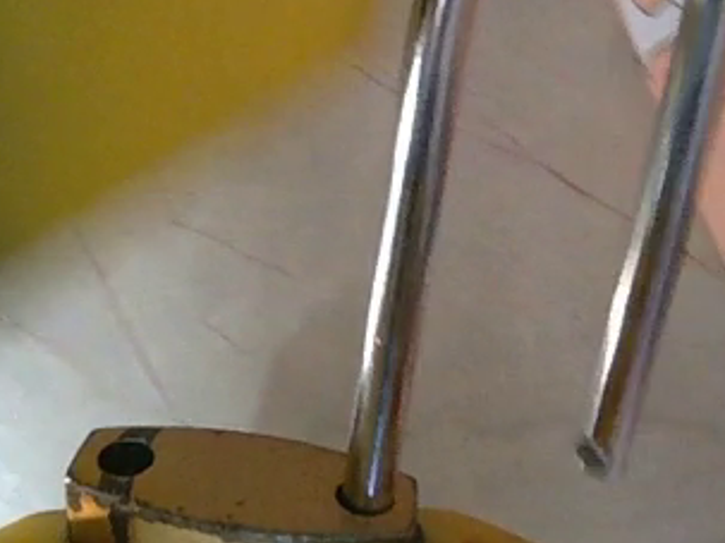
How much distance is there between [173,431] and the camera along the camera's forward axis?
0.314 feet

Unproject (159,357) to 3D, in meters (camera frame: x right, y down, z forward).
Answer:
(-0.026, 0.011, 0.121)

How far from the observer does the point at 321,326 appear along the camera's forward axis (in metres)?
0.12

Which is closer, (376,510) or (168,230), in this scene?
(376,510)

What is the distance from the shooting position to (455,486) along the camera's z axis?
121mm

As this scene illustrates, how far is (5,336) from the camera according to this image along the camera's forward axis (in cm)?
12.1

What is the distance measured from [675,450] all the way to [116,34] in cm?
8.7

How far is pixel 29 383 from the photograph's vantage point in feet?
0.40

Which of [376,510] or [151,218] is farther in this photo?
[151,218]

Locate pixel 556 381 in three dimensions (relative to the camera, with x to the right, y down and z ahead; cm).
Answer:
(2.3, 1.3, 12.0)

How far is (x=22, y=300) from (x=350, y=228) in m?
0.04

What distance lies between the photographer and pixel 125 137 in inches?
4.71

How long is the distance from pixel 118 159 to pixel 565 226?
0.06 metres

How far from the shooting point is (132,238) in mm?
120

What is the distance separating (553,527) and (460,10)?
7.1 centimetres

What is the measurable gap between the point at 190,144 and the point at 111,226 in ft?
0.05

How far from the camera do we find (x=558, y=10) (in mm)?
118

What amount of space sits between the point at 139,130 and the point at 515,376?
5.7cm

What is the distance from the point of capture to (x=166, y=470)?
3.40 inches

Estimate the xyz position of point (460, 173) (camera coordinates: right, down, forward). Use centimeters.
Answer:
(1.2, -1.2, 11.9)
